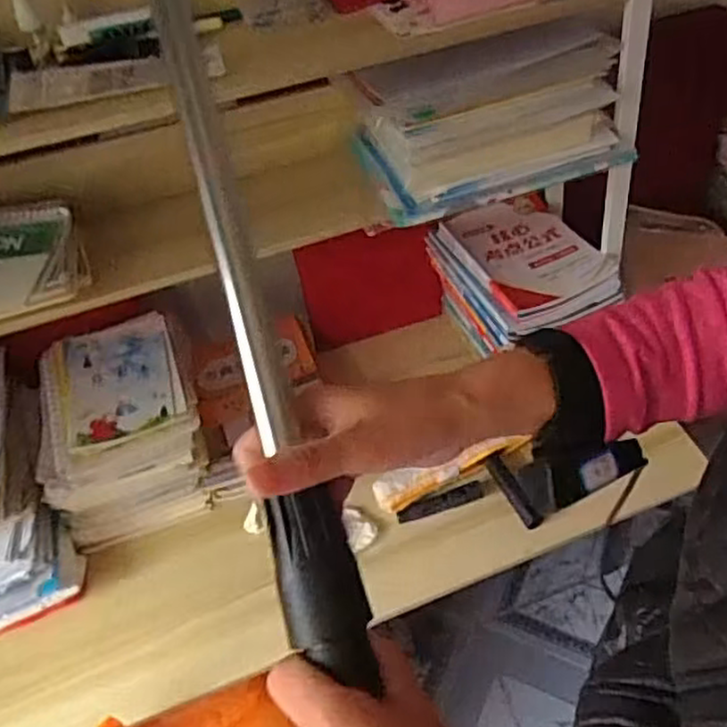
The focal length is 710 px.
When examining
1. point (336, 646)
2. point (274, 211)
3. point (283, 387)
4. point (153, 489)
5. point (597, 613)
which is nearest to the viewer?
point (336, 646)

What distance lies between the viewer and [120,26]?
0.795 meters

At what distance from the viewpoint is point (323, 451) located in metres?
0.339

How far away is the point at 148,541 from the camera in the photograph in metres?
1.149

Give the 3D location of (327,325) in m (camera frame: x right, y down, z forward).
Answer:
(-0.056, -0.080, 1.331)

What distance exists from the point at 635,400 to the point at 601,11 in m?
0.648

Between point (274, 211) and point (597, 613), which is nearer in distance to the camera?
point (274, 211)

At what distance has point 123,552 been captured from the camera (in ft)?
3.739

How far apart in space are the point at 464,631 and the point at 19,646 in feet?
2.505

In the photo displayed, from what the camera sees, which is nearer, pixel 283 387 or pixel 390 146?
pixel 283 387

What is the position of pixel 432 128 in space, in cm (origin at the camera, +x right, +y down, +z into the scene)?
(8.7, -29.0, 83.7)

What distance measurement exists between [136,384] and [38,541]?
0.763ft

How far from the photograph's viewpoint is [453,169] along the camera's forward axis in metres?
0.860

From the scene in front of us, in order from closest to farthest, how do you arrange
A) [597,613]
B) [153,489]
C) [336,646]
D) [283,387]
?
[336,646] < [283,387] < [153,489] < [597,613]

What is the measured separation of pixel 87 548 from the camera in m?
1.125

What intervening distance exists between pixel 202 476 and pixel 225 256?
2.562 ft

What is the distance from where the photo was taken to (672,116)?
129.8 centimetres

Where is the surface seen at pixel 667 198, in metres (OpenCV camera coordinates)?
(0.639, -0.350, 1.384)

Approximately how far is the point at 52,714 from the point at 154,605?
0.164 m

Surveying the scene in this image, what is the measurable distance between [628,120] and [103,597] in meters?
0.988

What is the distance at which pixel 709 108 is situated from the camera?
1292 millimetres

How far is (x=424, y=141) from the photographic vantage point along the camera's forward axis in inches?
33.16
